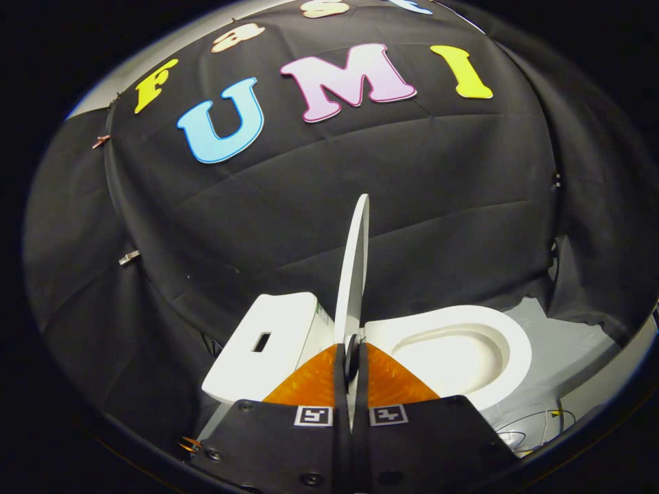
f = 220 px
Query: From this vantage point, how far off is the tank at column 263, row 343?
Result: 16.4 inches.
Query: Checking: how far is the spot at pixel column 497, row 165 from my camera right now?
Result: 22.4 inches.
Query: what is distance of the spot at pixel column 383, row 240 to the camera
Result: 28.5 inches.
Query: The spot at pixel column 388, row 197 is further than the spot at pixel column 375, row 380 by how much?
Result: 22.6 inches.
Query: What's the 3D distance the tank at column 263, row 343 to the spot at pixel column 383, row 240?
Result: 20.0 inches.
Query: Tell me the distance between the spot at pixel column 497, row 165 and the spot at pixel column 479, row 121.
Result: 7.5 inches.
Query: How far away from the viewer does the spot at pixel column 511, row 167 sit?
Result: 22.1 inches.
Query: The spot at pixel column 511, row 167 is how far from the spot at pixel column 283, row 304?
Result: 35.8 inches.
